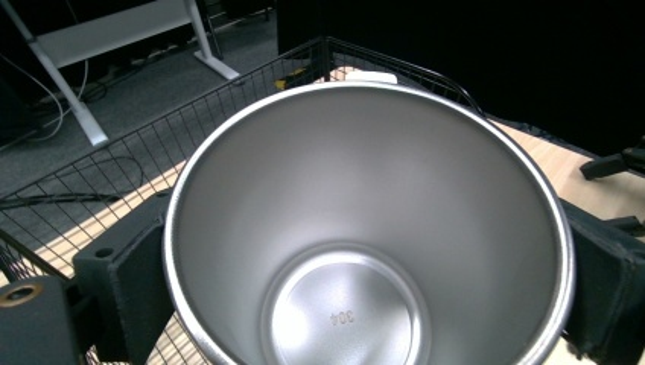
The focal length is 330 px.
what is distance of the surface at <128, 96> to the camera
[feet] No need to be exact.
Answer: The camera is 6 feet from the surface at <128, 96>.
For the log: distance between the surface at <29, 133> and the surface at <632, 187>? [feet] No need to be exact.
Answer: Roughly 7 feet.
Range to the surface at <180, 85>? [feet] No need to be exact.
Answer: It's roughly 6 feet from the lens.
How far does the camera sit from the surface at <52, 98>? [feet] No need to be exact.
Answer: Its depth is about 6 feet.
